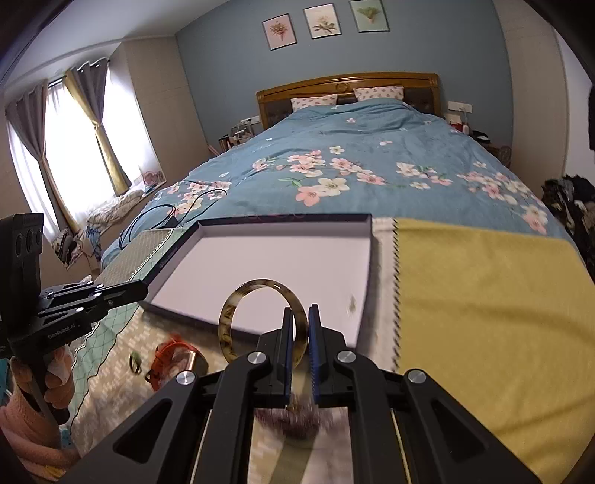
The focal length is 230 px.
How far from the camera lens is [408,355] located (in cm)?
16.5

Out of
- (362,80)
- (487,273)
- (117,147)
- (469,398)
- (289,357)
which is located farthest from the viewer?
(117,147)

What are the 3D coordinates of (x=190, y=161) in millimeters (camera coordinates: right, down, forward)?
(-1320, -1176, 2401)

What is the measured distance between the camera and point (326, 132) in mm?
1115

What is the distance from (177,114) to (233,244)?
273.3cm

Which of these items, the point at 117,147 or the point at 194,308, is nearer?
the point at 194,308

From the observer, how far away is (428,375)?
2.55 inches

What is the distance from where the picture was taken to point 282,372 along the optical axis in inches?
2.92

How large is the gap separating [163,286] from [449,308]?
376 mm

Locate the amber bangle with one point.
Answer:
(228, 320)

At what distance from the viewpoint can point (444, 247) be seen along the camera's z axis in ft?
0.795

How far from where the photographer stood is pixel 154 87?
162.0 cm

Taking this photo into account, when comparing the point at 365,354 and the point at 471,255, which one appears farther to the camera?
the point at 471,255

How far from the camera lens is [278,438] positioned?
134 mm

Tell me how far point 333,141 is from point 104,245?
6.786ft

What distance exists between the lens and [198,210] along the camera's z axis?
0.784 metres

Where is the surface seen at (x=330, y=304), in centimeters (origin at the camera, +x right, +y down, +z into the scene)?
(3.2, 4.7, 22.6)

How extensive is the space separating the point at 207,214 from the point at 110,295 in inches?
19.66
